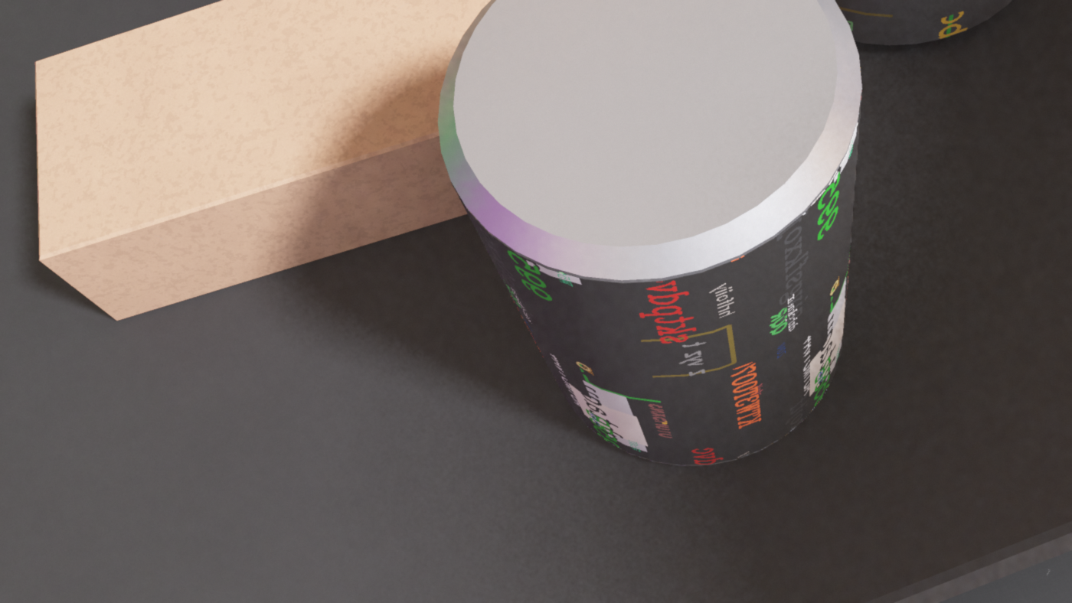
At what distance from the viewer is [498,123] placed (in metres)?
0.202

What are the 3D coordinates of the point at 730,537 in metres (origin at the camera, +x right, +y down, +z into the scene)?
(0.046, 0.055, 0.273)

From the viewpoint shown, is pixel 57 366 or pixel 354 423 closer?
pixel 354 423

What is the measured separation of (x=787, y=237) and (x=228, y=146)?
167 mm

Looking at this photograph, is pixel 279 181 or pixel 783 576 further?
pixel 279 181

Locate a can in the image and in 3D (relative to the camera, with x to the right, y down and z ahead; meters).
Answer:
(666, 205), at (0.021, -0.016, 0.188)

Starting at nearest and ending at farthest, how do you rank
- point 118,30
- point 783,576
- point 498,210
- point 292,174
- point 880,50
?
1. point 498,210
2. point 783,576
3. point 292,174
4. point 880,50
5. point 118,30

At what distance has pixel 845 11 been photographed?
30.8cm

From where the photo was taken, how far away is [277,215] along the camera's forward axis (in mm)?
306

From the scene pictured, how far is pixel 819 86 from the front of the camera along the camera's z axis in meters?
0.192

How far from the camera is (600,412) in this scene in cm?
26.1

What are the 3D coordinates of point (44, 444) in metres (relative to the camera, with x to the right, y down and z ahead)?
(-0.136, 0.040, 0.323)

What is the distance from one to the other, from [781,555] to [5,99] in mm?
285

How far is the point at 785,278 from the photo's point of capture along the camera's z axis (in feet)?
0.666

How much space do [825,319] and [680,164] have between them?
0.065 m

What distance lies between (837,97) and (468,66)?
0.065 m

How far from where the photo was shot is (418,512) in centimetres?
29.2

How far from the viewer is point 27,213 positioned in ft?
1.179
